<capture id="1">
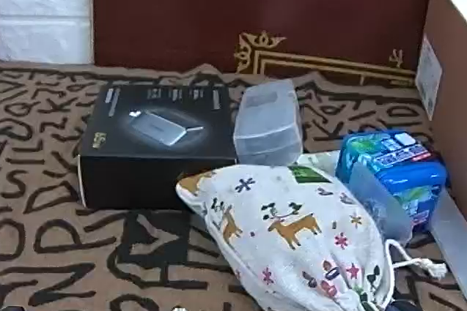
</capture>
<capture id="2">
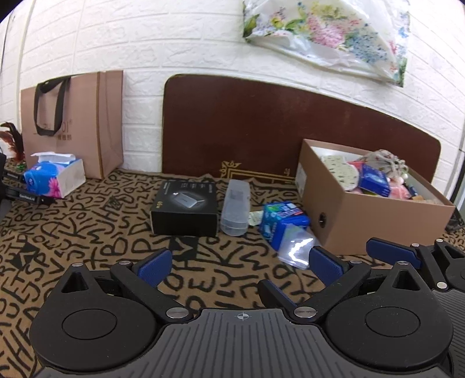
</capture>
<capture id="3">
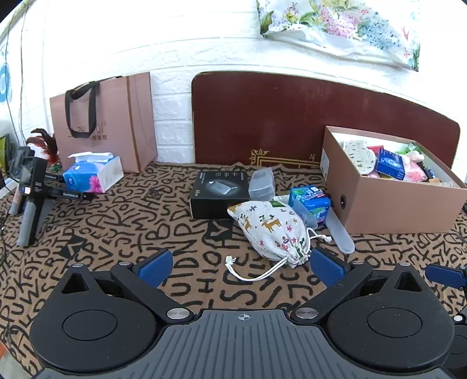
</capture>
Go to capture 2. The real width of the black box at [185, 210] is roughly 0.099 m.
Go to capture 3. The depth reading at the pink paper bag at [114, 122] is 0.447 m.
